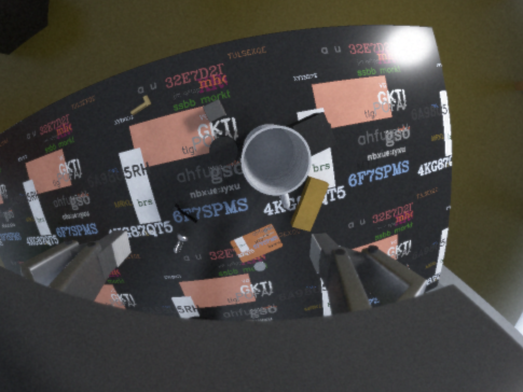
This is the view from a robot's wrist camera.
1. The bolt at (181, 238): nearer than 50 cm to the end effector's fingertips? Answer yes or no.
Yes
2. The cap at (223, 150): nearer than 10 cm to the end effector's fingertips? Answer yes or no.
No
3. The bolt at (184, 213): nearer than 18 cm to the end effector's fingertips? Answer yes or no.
No
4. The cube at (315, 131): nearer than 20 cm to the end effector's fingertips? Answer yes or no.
No
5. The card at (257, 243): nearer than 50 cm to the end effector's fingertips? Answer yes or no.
Yes
